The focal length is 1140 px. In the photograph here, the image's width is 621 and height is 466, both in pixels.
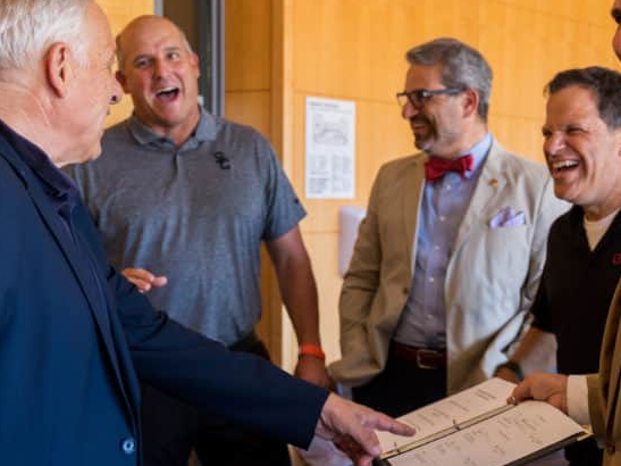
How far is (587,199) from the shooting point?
3.00 m

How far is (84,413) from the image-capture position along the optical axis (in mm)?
1984

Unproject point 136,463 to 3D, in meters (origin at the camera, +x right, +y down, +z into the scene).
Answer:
(-0.31, 0.42, 2.09)

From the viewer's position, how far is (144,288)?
10.2 ft

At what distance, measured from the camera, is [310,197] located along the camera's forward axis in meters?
4.84

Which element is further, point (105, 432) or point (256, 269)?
point (256, 269)

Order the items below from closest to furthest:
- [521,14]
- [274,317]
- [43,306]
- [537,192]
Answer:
1. [43,306]
2. [537,192]
3. [274,317]
4. [521,14]

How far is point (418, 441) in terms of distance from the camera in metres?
2.33

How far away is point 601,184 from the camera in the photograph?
9.76 ft

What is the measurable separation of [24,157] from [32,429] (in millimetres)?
467

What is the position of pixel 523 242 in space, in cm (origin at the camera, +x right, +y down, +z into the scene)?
(66, 3, 347)

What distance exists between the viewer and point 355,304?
3.76 m

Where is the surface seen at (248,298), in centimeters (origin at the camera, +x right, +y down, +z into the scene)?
(-20, 21, 362)

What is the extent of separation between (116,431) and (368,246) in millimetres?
1866

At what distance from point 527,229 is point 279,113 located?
151 centimetres

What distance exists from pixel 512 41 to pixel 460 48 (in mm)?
2555

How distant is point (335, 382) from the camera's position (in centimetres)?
409

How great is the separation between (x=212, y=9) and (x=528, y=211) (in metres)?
1.84

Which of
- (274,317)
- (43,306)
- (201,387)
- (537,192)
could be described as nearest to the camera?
(43,306)

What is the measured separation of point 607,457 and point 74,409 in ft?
2.99

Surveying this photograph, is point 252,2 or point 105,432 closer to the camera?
point 105,432

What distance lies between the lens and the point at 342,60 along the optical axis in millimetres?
4965

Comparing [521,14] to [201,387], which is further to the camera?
[521,14]
